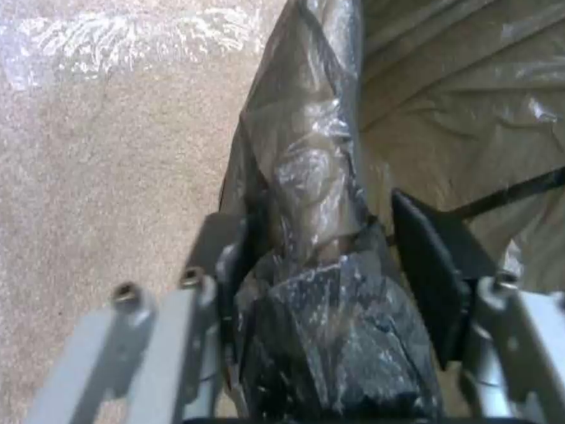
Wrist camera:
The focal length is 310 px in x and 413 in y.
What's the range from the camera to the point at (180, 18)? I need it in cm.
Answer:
around 33.3 cm
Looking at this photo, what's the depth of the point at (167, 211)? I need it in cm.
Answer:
around 30.2 cm
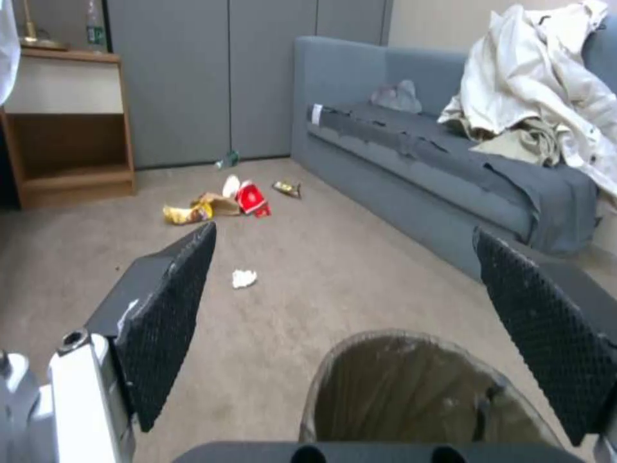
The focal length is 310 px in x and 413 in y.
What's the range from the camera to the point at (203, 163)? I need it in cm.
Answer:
around 163.9 cm
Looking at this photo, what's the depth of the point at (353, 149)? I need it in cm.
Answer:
around 138.1 cm
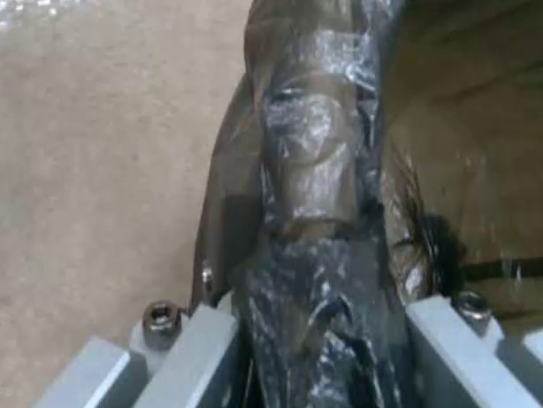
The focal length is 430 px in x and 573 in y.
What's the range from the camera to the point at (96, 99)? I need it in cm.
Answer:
around 41.5 cm
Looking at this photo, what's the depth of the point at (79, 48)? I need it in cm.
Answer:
around 41.4 cm
